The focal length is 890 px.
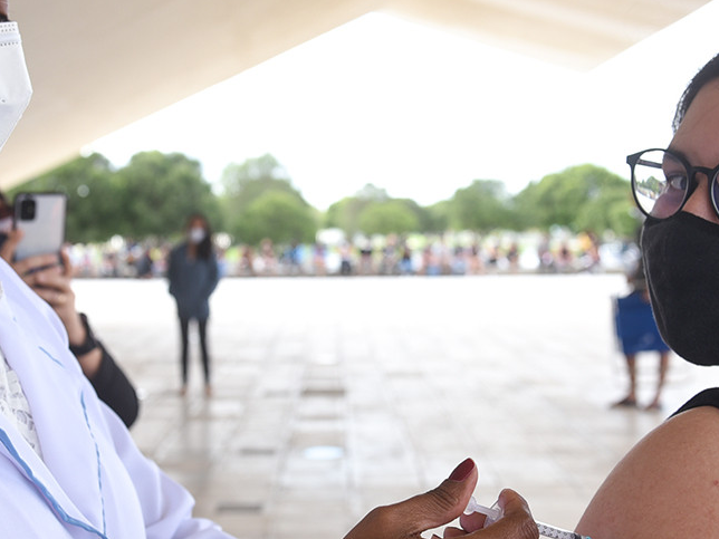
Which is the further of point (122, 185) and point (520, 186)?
point (520, 186)

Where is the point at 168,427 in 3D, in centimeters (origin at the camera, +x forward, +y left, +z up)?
(652, 143, -118)

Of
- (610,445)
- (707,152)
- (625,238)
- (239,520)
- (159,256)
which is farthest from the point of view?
(625,238)

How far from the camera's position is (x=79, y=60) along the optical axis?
8.69m

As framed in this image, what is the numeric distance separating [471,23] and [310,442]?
34.0 ft

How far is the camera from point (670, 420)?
1049mm

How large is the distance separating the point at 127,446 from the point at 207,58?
35.9ft

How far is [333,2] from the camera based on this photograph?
13.0 m

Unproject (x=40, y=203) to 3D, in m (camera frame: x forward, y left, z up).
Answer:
(2.70, 0.99, 0.20)

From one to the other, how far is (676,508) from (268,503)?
4053mm

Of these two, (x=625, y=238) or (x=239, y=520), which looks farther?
(x=625, y=238)

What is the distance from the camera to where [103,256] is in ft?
121

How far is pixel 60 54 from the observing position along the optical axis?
321 inches

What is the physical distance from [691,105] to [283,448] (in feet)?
16.5

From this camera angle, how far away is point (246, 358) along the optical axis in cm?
1008

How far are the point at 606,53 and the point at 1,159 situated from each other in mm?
8685

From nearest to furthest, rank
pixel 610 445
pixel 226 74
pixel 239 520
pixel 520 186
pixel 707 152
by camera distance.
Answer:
pixel 707 152, pixel 239 520, pixel 610 445, pixel 226 74, pixel 520 186

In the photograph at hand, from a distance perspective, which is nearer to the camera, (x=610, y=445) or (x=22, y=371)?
(x=22, y=371)

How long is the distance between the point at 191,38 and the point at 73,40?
8.71 ft

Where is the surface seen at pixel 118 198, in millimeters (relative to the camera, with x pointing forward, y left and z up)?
(39219, 10806, 3198)

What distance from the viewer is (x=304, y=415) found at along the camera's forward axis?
7.03 metres

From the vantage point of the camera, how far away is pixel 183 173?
4104 cm

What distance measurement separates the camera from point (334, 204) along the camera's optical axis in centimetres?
6460
